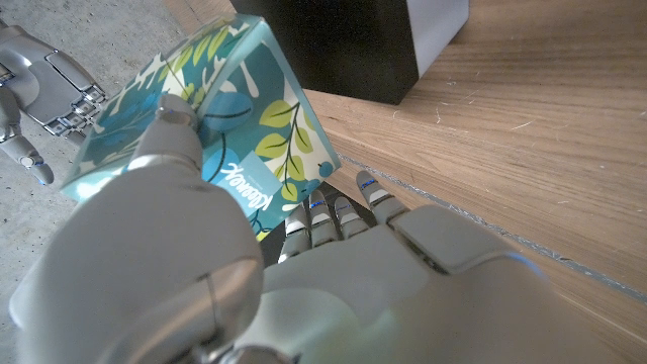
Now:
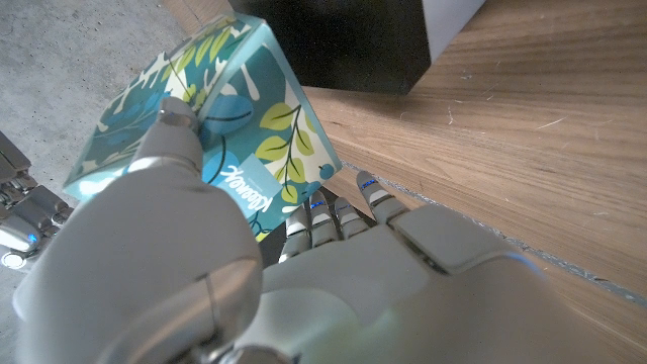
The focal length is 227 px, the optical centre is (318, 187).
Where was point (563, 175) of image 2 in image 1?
[533, 169]
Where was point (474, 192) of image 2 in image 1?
[459, 184]
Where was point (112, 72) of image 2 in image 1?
[106, 64]
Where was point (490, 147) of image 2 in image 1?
[473, 144]
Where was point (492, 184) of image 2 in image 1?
[475, 177]
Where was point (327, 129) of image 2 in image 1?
[324, 124]
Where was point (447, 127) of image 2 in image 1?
[435, 126]
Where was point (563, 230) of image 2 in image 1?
[534, 216]
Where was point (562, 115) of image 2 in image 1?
[530, 119]
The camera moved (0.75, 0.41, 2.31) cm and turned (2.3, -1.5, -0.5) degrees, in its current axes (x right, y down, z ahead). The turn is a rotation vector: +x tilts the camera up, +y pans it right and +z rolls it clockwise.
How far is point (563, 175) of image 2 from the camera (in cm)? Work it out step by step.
Match in image 1: (533, 169)
Lens distortion: small
Corrected for the turn = (533, 169) rotated by (-2.3, 1.5, 0.5) degrees = (544, 180)
Disparity in x = 544 - 563 = -19 px
Pixels from centre = 544 - 318 = 226 px
Depth = (focal length × move right - pixels from centre × move ahead) / disparity = (227 × 0.75 - 226 × 2.31) / (-19) = (170.25 - 522.06) / (-19) = -351.81 / (-19) = 18.5 cm
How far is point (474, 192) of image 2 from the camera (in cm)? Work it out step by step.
Match in image 1: (459, 184)
Lens distortion: small
Corrected for the turn = (459, 184) rotated by (-2.3, 1.5, 0.5) degrees = (467, 194)
Disparity in x = 467 - 474 = -7 px, too small to triangulate
Depth ≈ 27.2 cm
